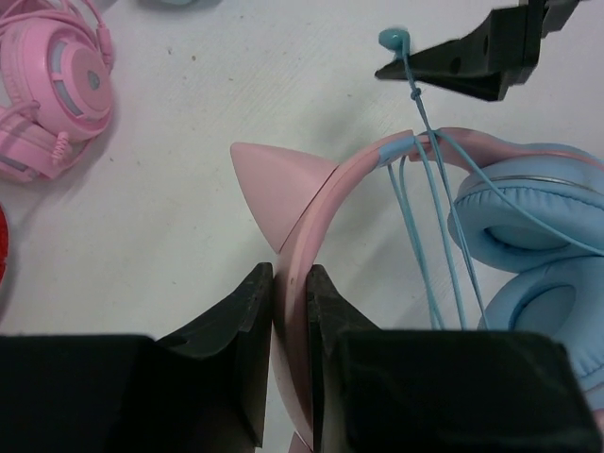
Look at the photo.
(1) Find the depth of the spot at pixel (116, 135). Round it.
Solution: Around 0.39 m
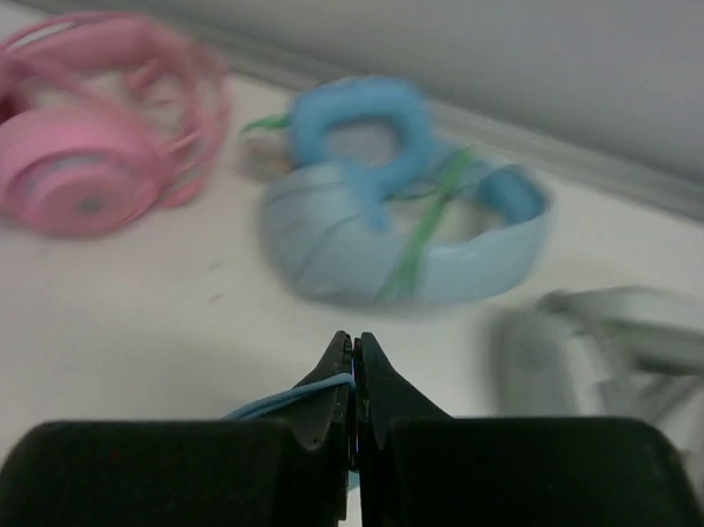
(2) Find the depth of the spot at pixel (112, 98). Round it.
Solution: Around 0.41 m
